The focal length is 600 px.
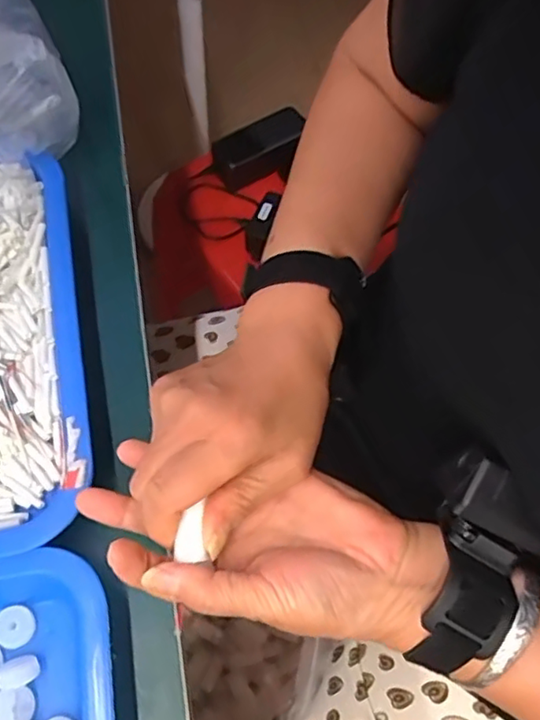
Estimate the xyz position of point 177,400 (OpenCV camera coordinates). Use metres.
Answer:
(-0.044, 0.019, 0.286)

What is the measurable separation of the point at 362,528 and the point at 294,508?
3.7 cm

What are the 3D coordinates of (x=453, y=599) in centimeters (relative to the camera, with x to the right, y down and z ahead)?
(8.0, 10.5, 26.0)

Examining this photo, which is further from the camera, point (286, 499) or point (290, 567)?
point (286, 499)

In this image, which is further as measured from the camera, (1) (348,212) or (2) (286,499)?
(1) (348,212)

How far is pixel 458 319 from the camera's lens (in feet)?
1.158

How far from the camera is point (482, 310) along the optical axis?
13.63 inches

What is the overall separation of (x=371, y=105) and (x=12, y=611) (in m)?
0.361

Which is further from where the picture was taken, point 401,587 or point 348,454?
point 348,454

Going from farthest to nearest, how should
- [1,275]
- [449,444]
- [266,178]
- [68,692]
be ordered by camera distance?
1. [266,178]
2. [1,275]
3. [449,444]
4. [68,692]

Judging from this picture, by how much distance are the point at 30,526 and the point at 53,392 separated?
0.086 meters

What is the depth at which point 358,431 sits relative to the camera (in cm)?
37.5

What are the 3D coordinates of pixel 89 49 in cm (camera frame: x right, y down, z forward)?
(-19.5, -33.4, 66.0)

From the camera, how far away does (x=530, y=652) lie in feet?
0.848

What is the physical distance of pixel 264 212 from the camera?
73.3 cm

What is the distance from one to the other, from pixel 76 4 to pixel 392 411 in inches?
20.42

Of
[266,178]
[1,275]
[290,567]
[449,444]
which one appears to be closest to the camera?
[290,567]

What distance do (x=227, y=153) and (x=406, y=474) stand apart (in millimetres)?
546

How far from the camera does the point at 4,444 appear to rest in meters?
0.353

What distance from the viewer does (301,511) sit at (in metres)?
0.303

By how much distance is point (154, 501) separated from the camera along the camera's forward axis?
26.5cm

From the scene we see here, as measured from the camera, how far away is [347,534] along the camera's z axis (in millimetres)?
289

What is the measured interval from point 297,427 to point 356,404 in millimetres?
95
